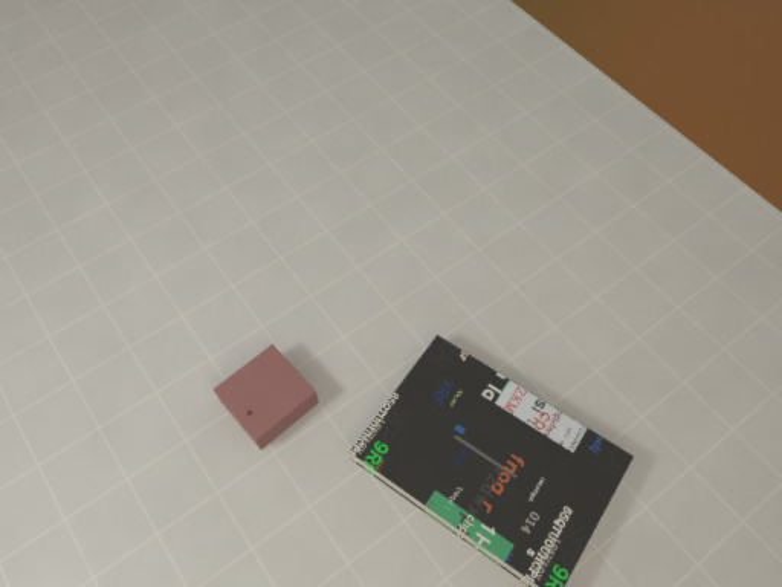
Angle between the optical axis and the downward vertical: 30 deg
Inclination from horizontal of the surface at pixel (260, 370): 0 deg
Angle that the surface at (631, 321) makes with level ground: 0 deg
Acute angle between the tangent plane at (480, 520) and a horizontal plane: 0 deg
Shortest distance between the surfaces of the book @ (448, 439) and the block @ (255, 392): 5.6 cm
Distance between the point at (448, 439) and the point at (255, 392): 17.7 cm
